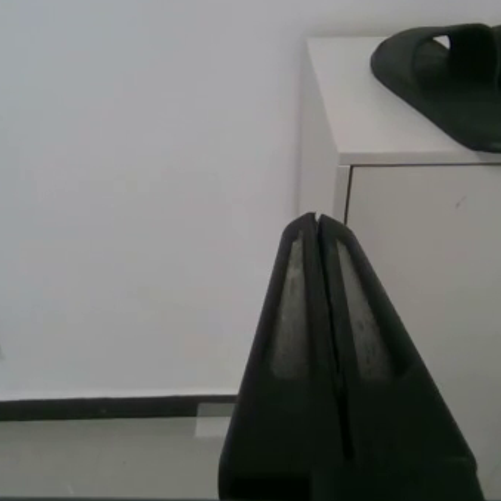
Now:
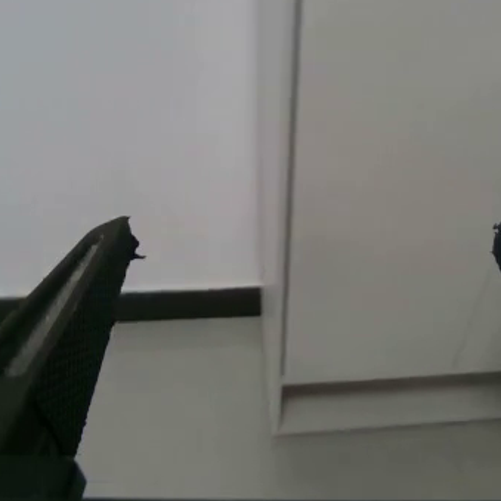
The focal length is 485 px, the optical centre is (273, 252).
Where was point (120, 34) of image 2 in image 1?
[173, 209]
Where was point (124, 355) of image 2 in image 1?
[165, 453]
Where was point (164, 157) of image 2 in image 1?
[208, 297]
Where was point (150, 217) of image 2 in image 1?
[192, 340]
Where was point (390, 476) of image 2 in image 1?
out of view
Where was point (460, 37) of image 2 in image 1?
[483, 318]
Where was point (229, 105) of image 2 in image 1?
[269, 260]
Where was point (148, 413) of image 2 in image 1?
out of view
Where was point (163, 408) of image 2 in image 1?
out of view
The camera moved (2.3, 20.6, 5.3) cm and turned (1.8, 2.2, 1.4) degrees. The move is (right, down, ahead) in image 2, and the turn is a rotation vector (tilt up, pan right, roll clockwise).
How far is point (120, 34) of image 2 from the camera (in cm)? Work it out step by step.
Match in image 1: (173, 209)
Lens distortion: small
Without the rotation = (173, 209) rotated by (-1.8, -2.2, -1.4) degrees = (153, 227)
Parallax in y = 227 - 34 = 193 px
Pixels from centre = 227 - 252 = -25 px
Depth = (focal length · move down - pixels from centre · move ahead) / parallax = (485 · 20.6 - (-25) · 5.3) / 193 = (9991 - (-132.5)) / 193 = 10123.5 / 193 = 52.5 cm
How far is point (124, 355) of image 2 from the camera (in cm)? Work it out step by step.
Match in image 1: (165, 453)
Lens distortion: small
Without the rotation = (165, 453) rotated by (-1.8, -2.2, -1.4) degrees = (149, 476)
Parallax in y = 476 - 355 = 121 px
Pixels from centre = 476 - 252 = 224 px
Depth = (focal length · move down - pixels from centre · move ahead) / parallax = (485 · 20.6 - 224 · 5.3) / 121 = (9991 - 1187.2) / 121 = 8803.8 / 121 = 72.8 cm
